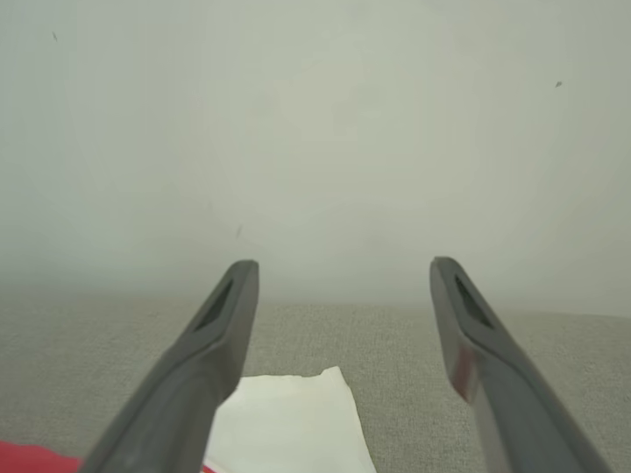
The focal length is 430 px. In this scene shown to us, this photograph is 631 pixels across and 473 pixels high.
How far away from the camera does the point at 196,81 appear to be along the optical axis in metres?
0.52

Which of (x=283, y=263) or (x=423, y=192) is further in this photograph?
(x=283, y=263)

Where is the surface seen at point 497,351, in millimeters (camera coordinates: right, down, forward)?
(33, 21, 76)

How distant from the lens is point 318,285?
0.63 metres

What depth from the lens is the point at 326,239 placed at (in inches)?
23.38

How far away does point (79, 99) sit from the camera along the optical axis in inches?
21.37

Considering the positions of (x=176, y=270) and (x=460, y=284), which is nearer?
(x=460, y=284)

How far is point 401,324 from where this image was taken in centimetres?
40.6

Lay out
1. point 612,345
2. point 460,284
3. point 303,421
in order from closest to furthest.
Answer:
1. point 460,284
2. point 303,421
3. point 612,345

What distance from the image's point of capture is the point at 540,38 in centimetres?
45.0

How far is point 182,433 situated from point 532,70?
52.7cm

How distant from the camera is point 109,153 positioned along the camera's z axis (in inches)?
22.49

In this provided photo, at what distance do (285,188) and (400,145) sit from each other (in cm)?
15.9

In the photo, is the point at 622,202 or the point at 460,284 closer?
the point at 460,284

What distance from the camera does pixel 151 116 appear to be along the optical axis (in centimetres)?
54.2

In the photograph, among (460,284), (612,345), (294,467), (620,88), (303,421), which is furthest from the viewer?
(620,88)

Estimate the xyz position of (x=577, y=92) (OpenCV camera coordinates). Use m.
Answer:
(0.304, -0.168, 0.470)

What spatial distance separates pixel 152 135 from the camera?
553 mm

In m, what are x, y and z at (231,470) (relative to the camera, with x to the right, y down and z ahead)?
(-0.052, 0.146, 0.276)

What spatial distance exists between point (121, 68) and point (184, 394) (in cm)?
53.8

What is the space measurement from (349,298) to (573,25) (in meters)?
0.44

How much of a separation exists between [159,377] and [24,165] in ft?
2.10
